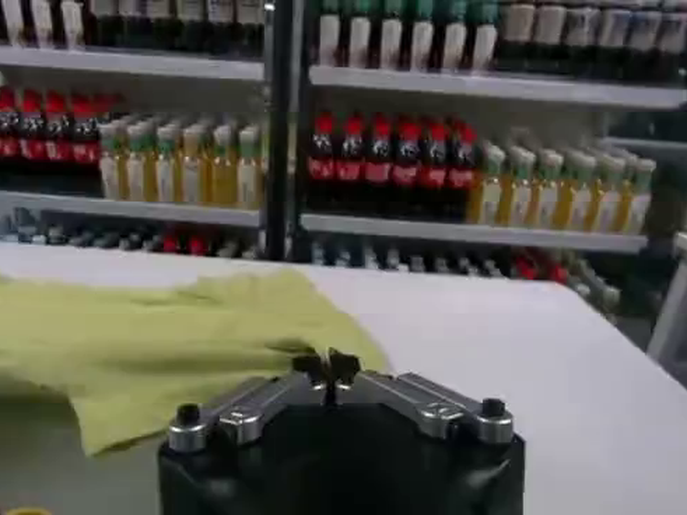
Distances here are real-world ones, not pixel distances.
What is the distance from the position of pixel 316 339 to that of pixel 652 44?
43.76 inches

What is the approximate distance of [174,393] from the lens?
1.268ft

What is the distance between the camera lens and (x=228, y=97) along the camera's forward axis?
138.7 centimetres

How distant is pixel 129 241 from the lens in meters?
1.314

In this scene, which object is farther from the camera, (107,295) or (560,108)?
(560,108)

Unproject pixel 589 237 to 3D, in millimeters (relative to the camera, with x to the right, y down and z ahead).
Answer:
(617, -51, 1201)

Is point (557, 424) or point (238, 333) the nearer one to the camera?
point (557, 424)

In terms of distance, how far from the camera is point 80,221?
1.377 m

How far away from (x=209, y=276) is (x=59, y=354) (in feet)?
0.842

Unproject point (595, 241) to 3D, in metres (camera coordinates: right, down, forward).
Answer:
(0.633, -0.040, 1.205)

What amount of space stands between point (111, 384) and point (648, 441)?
0.474m

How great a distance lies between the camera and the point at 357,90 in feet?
4.385

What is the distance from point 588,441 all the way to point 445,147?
0.881 metres

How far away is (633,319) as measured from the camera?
4.248 feet

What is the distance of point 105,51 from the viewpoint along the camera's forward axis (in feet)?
3.548

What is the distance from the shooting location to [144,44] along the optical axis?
1.117 metres

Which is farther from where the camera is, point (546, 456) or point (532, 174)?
point (532, 174)

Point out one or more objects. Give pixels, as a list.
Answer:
- cloth (128, 343)
